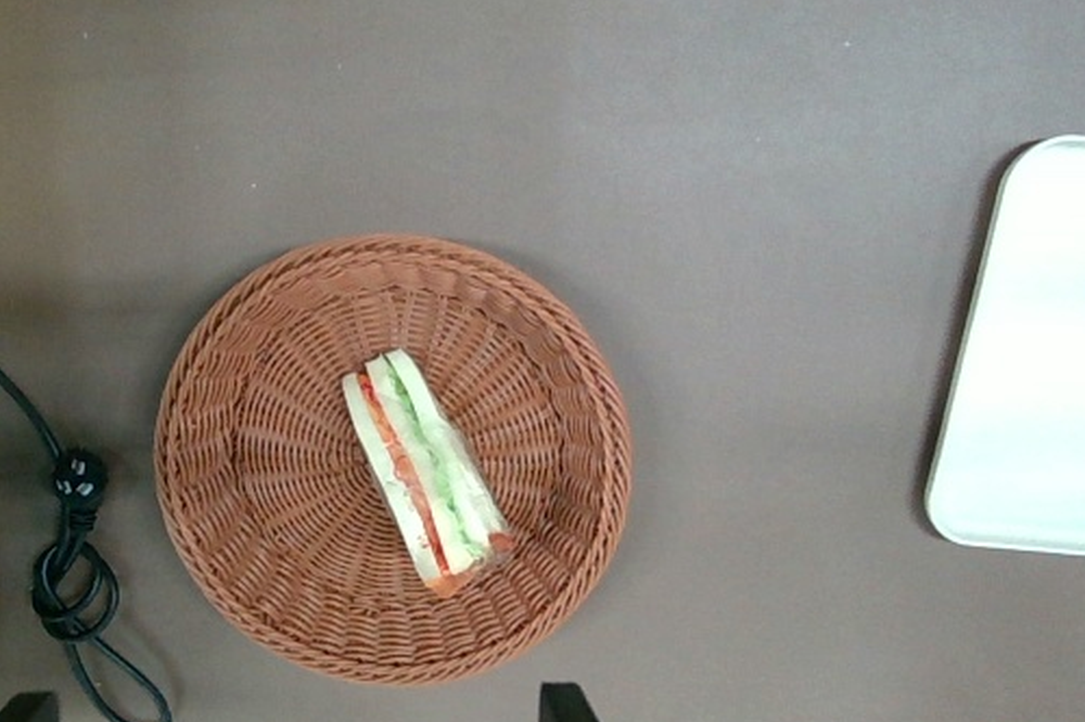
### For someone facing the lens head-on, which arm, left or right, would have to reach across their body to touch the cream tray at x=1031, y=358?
right

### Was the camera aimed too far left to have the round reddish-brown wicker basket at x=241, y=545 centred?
no

